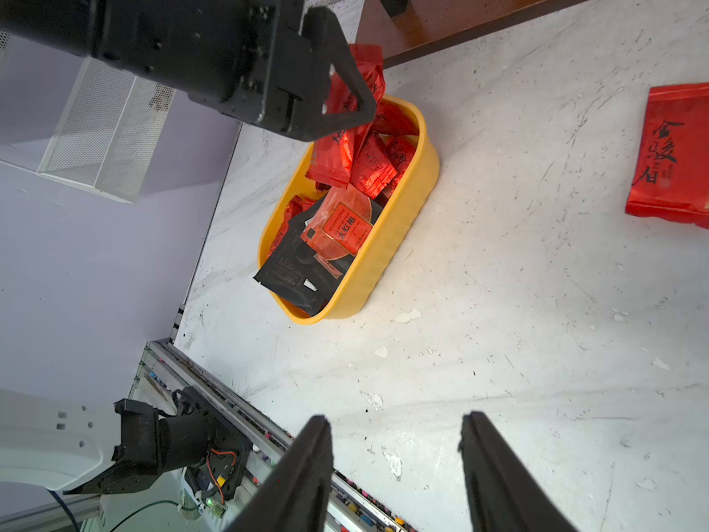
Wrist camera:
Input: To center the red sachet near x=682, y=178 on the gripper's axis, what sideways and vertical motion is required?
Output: Right by 20.4 cm, then up by 4.0 cm
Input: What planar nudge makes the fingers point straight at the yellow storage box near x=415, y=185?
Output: Right by 1.9 cm, then up by 1.5 cm
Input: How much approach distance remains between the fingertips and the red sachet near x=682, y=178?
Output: About 15.4 cm
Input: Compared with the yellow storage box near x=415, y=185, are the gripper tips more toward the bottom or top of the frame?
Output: Bottom
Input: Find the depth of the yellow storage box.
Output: About 30.0 cm
